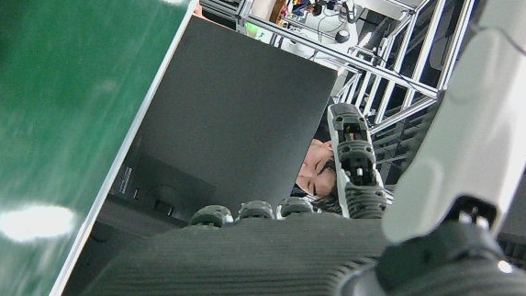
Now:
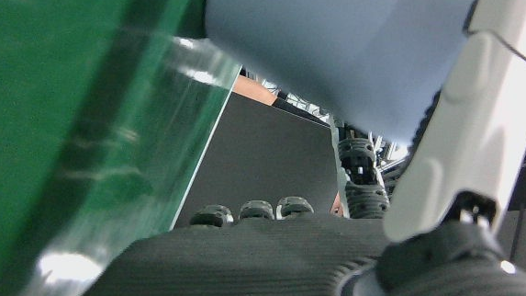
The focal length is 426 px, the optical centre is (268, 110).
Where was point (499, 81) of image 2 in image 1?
moved
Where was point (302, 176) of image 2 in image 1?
[284, 109]
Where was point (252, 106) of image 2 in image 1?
[236, 38]
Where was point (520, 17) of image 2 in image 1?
moved
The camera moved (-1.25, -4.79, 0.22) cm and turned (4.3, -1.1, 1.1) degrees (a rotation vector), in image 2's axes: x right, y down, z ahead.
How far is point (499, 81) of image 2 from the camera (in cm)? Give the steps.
In image 1: it moved, so can't triangulate
Estimated depth: about 6.9 cm
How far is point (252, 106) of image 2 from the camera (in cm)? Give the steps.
In image 1: (236, 38)
Lens distortion: small
Without the rotation = (236, 38) rotated by (-4.3, 1.1, -1.1) degrees = (243, 71)
Parallax in y = 71 - 106 = -35 px
Pixels from centre = 71 - 110 = -39 px
Depth = (focal length * move down - pixels from centre * move ahead) / parallax = (426 * (-4.79) - (-39) * 0.22) / (-35) = (-2040.54 - (-8.58)) / (-35) = -2031.96 / (-35) = 58.1 cm
